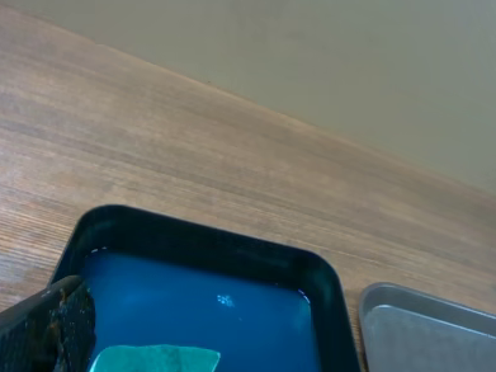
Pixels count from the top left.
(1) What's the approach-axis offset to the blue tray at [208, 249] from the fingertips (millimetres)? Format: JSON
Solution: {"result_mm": 173}
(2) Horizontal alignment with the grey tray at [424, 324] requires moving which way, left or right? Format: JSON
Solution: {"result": "right"}
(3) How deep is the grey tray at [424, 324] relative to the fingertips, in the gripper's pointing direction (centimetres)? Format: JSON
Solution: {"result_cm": 19.6}
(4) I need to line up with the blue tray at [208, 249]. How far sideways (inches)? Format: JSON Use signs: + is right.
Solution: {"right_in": -2.6}
